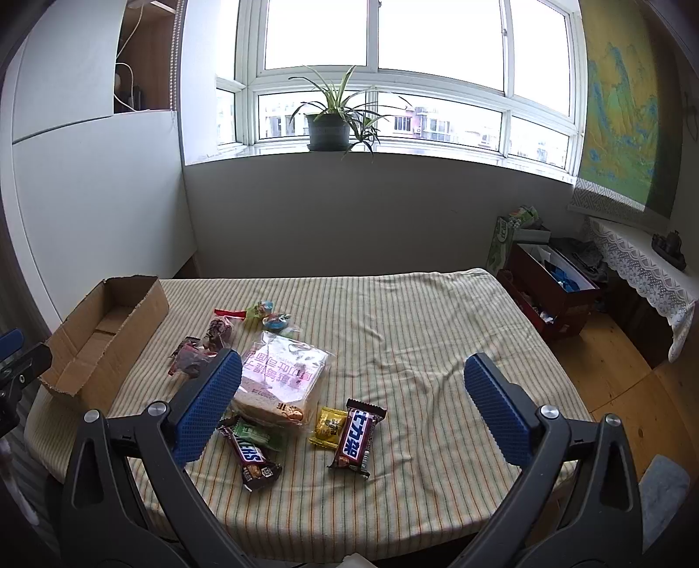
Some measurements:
Q1. depth from camera for pixel (x=291, y=172)
(A) 77.4 centimeters
(B) 147.9 centimeters
A1. A

Q2. how far away is pixel (x=242, y=408) from the camera in this shot
(A) 11.8 centimeters
(B) 22.1 centimeters
A2. B

Q3. Please determine how far apart pixel (x=291, y=172) and pixel (x=268, y=306) are.
(A) 85.1 centimeters
(B) 53.7 centimeters
(C) 33.9 centimeters
A3. B

